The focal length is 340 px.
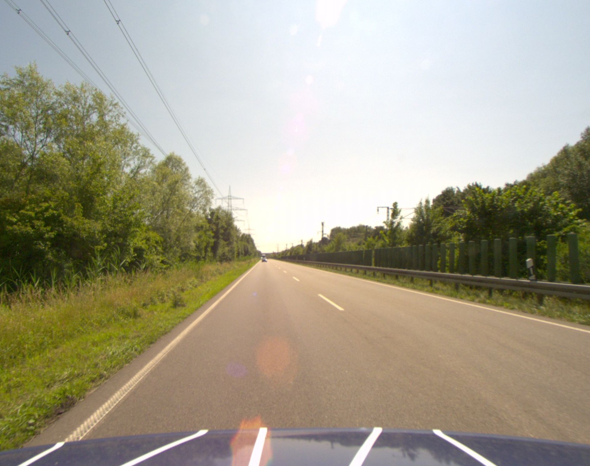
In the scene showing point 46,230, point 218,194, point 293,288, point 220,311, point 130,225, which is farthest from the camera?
point 218,194

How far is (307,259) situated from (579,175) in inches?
1511

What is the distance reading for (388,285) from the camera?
1770 centimetres

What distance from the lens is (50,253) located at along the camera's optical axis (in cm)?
1131

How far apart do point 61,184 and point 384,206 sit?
4023cm

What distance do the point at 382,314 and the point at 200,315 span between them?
5.19 meters

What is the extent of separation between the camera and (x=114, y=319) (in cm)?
845

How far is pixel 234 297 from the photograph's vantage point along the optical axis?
1375 centimetres

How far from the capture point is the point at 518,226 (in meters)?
15.0

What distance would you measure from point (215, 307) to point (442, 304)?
24.3 feet

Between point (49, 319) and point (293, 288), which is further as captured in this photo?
point (293, 288)

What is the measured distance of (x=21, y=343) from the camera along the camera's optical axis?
518cm

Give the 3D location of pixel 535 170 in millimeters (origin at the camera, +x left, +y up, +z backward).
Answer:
(-38898, 10027, -60601)

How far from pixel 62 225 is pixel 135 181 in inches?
427

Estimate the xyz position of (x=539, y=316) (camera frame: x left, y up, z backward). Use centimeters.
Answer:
(-586, -206, -870)

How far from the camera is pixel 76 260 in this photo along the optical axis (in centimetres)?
1305

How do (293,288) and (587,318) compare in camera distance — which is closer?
(587,318)

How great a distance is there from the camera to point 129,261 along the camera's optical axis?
15977 mm

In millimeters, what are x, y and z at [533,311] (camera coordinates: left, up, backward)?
(-5950, -2023, -9056)

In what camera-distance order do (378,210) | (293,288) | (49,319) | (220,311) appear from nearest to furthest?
(49,319), (220,311), (293,288), (378,210)

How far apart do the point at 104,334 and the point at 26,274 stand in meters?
7.19

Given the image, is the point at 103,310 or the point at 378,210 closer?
the point at 103,310

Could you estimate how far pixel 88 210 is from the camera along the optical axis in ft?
45.6
